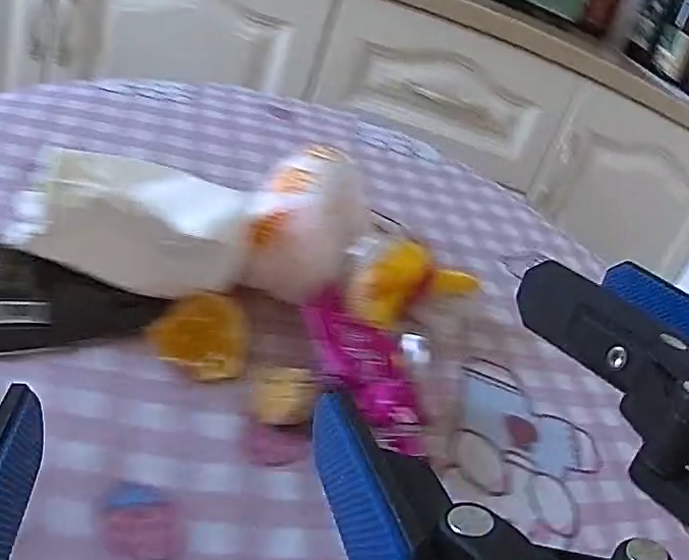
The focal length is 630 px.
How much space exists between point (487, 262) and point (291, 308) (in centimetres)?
16.1

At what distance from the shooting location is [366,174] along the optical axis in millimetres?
442

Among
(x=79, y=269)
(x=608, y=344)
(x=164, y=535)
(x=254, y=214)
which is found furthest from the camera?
(x=254, y=214)

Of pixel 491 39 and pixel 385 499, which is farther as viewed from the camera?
pixel 491 39

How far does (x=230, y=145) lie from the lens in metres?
0.41

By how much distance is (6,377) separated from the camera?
206mm

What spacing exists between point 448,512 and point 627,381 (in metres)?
0.06

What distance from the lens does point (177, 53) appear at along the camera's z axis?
86.2cm

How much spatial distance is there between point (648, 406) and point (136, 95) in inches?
15.79

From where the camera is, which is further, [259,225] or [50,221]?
[259,225]

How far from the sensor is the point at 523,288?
0.16m

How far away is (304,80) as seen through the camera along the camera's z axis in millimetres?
901

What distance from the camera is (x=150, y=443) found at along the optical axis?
0.21 metres

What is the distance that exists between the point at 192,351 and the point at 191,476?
0.06 metres

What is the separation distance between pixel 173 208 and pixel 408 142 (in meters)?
0.31

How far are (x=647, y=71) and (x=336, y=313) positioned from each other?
41.83 inches

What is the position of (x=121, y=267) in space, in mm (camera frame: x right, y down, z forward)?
(-87, -5, 235)

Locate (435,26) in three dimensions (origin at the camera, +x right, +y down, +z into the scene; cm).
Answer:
(14.6, -35.7, 85.9)

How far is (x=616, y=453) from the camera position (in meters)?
0.30

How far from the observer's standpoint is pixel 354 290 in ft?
0.94

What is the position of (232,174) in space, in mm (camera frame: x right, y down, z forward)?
(-68, -65, 381)

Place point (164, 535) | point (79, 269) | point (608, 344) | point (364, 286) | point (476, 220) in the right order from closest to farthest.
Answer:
point (608, 344), point (164, 535), point (79, 269), point (364, 286), point (476, 220)

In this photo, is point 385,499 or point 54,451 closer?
point 385,499
